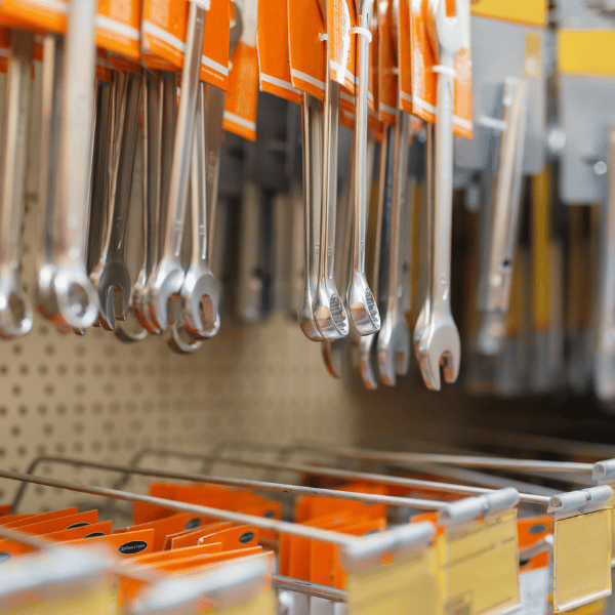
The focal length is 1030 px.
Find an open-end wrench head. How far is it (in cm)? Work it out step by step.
Position in the image: (440, 351)
Edges: (436, 390), (443, 314)
Size in the image = √((443 - 436)² + (390 - 314)²) = 76 px
Actual size ≈ 3.8 cm
Distance = focal length · actual size / size in the image = 1030 · 3.8 / 76 = 51.5 cm
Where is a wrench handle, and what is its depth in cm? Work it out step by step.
Position in the image: (444, 186)
Edges: (436, 306), (446, 52)
Size in the image = √((446 - 436)² + (306 - 52)²) = 254 px
Actual size ≈ 12.8 cm
Distance = focal length · actual size / size in the image = 1030 · 12.8 / 254 = 51.9 cm
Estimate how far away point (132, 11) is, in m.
0.430
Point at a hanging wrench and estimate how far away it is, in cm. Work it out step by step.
Position in the image: (503, 219)
Edges: (489, 353), (518, 80)
Size in the image = √((518 - 489)² + (353 - 80)²) = 275 px
Actual size ≈ 15.7 cm
Distance = focal length · actual size / size in the image = 1030 · 15.7 / 275 = 58.8 cm
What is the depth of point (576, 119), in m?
0.635
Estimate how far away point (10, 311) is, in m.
0.408
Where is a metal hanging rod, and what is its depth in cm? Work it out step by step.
Position in the image: (346, 474)
Edges: (140, 455), (549, 498)
Size in the image = √((549 - 140)² + (498 - 455)²) = 411 px
Actual size ≈ 20.5 cm
Distance = focal length · actual size / size in the image = 1030 · 20.5 / 411 = 51.4 cm
